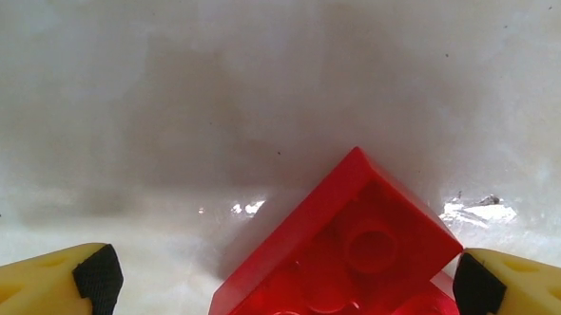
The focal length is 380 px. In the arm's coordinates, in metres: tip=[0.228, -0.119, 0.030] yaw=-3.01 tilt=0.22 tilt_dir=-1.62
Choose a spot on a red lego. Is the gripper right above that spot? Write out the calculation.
Red lego: at (361, 246)
Where the gripper would land: (285, 262)
Error right in the picture: about 0.020 m
Error up in the picture: about 0.004 m
Picture right, in the arm's axes = (cos(yaw), sin(yaw)) = (cos(-3.01), sin(-3.01)) = (-0.991, -0.131)
Picture up, in the arm's axes = (-sin(yaw), cos(yaw)) = (0.131, -0.991)
Move = error right * picture right + error up * picture up = 0.020 * (-0.991, -0.131) + 0.004 * (0.131, -0.991) = (-0.019, -0.007) m
Goal = tip + move = (0.228, -0.119) + (-0.019, -0.007) = (0.209, -0.126) m
Length of the move = sqrt((-0.019)^2 + (-0.007)^2) = 0.02025 m
Lined up (within 0.02 m)? 0.02025 >= 0.02, so no
